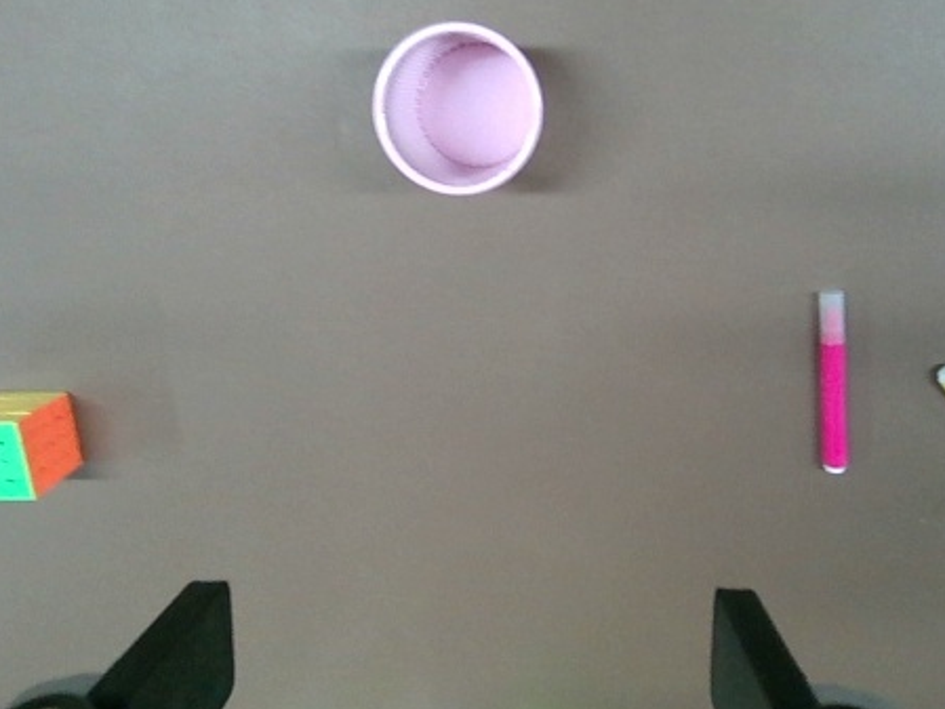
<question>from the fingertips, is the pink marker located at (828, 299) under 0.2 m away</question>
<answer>No.</answer>
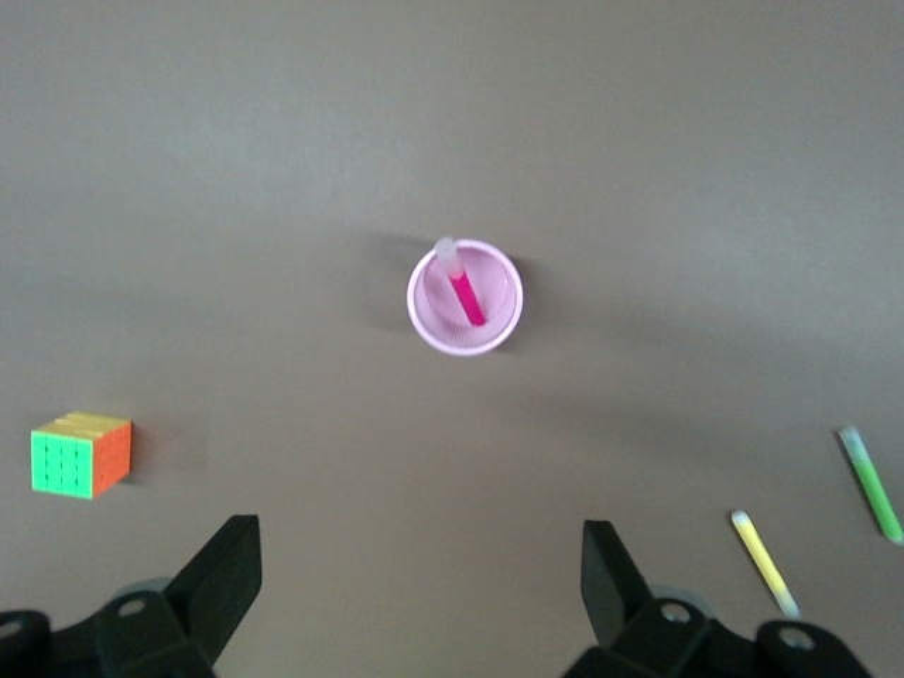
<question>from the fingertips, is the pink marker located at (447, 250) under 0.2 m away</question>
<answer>No.</answer>
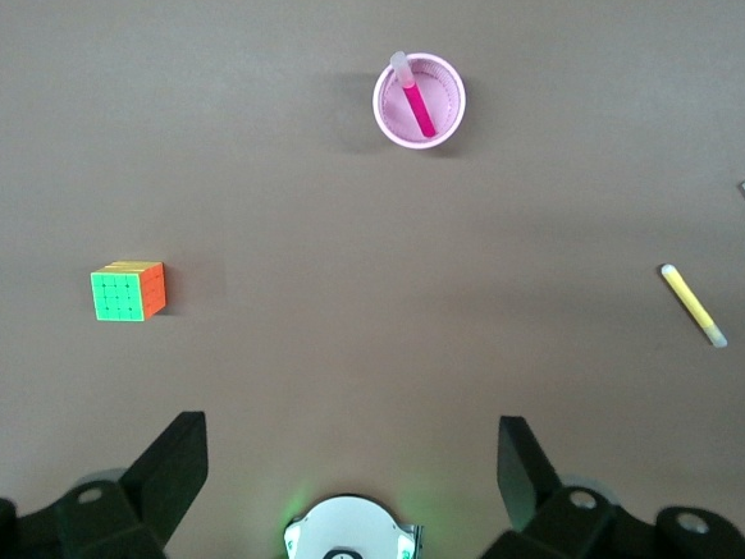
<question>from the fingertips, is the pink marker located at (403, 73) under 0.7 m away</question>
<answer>Yes.</answer>
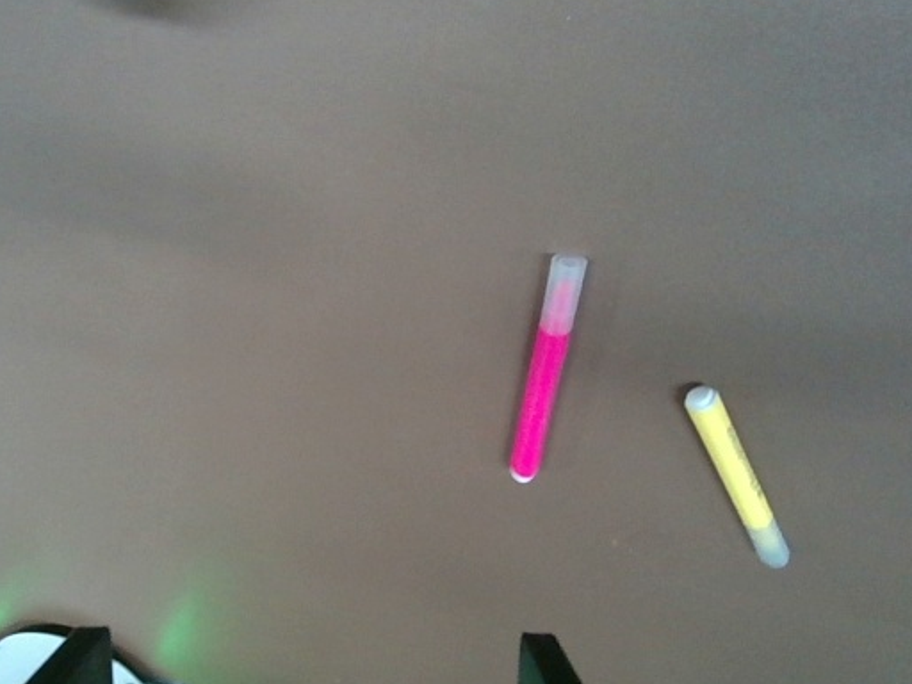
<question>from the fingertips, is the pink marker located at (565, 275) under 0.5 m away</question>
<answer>Yes.</answer>
